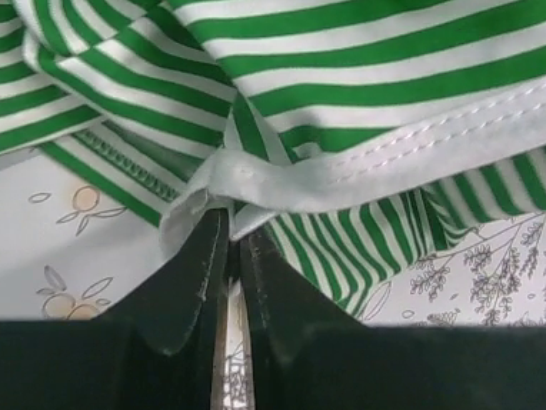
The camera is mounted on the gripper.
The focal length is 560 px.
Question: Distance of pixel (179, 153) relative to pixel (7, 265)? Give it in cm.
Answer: 6.4 centimetres

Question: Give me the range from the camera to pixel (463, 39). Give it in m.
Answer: 0.105 metres

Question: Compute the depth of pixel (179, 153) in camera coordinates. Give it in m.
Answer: 0.181 metres

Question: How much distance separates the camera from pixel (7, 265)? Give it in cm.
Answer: 17.1 centimetres

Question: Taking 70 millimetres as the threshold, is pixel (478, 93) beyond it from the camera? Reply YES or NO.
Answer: YES

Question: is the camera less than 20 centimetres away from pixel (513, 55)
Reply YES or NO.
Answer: YES

